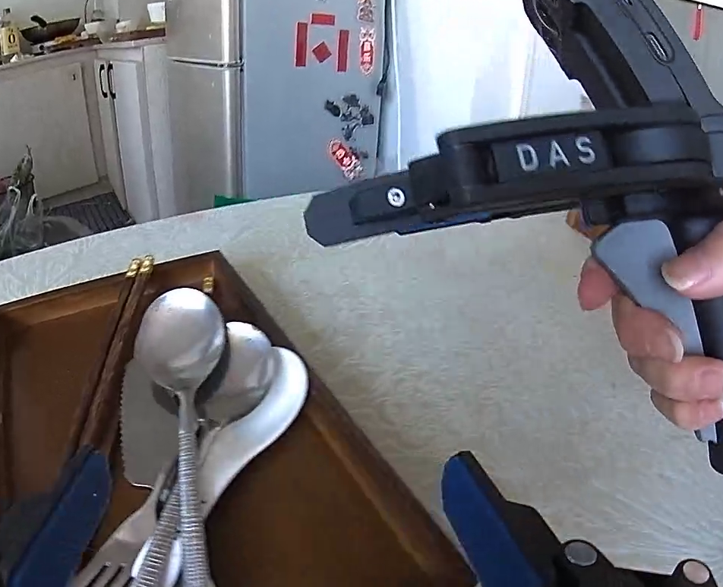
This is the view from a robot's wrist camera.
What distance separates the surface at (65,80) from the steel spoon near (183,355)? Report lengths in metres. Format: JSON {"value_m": 1.993}
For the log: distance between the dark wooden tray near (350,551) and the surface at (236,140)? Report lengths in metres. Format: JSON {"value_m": 0.855}
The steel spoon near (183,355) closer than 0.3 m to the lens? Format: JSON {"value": true}
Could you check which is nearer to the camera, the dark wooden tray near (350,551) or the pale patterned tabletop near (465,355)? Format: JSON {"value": "dark wooden tray"}
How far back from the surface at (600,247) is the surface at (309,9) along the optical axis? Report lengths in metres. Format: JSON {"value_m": 0.684}
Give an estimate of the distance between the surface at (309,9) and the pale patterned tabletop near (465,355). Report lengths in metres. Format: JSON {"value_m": 0.822}
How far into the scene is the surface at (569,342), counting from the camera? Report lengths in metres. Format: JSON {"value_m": 0.328}
